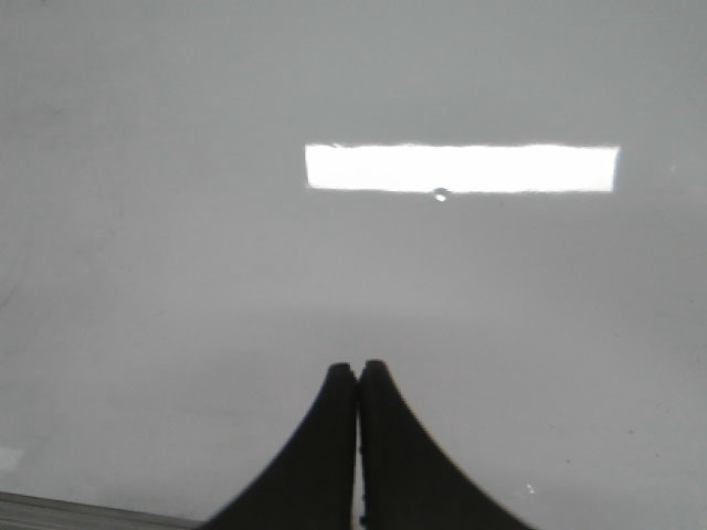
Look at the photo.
find the forward offset of the rail near (x=66, y=507) from the fingertips along the gripper's axis
1.8 inches
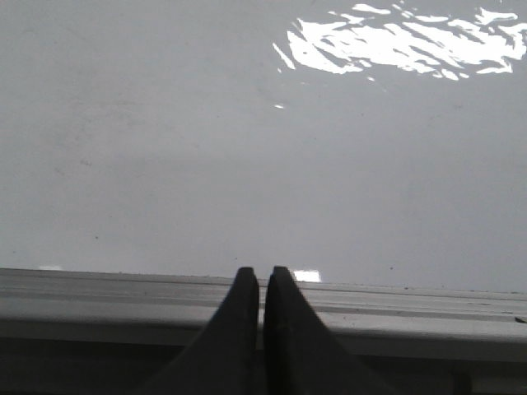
find the forward offset of the whiteboard near (x=206, y=147) from the fingertips along the gripper's axis
2.9 inches
